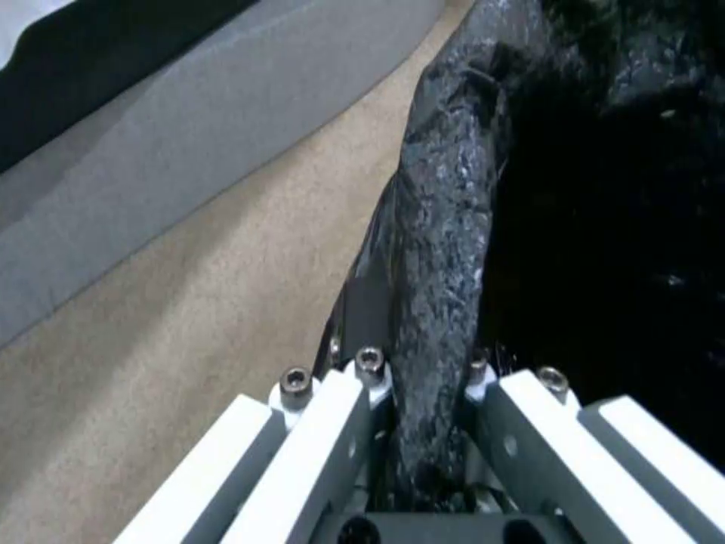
Q1. Looking at this photo, what's the depth of the surface at (38, 187)?
A1. 35.5 cm, roughly.

Q2. Looking at this photo, what's the depth of the surface at (324, 279)?
A2. 51.3 cm, roughly.

Q3. Looking at this photo, what's the depth of the surface at (146, 115)?
A3. 40.7 cm, roughly.

Q4. Looking at this photo, what's the depth of the surface at (6, 368)?
A4. 40.8 cm, roughly.

Q5. Looking at this photo, what's the depth of the surface at (42, 49)?
A5. 27.4 cm, roughly.

Q6. Looking at this photo, what's the depth of the surface at (44, 366)?
A6. 41.4 cm, roughly.

Q7. What's the depth to the surface at (226, 307)?
A7. 47.5 cm or so.

Q8. Distance, the surface at (324, 279) to the surface at (42, 49)?
A8. My estimate is 33.2 cm.

